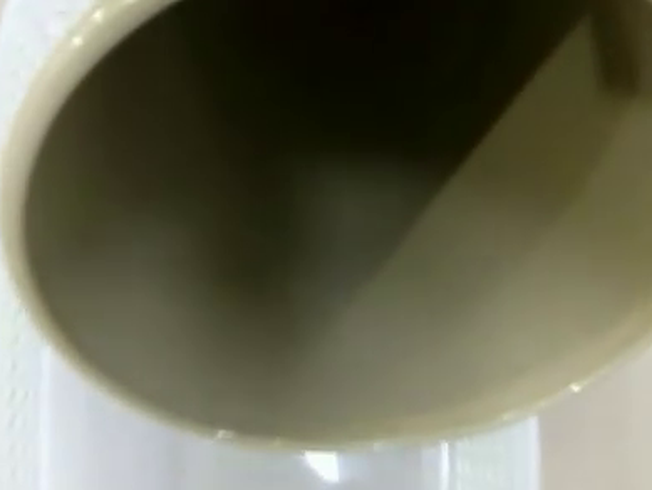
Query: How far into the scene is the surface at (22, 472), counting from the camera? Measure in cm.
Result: 24.8 cm
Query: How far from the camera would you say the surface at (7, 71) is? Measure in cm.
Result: 22.4 cm
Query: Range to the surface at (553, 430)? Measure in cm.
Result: 26.8 cm
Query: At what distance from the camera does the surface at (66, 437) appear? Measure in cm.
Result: 25.4 cm
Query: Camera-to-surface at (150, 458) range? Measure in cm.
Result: 25.5 cm
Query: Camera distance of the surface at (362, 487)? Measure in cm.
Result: 25.7 cm
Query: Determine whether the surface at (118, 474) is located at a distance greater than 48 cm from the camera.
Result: Nope
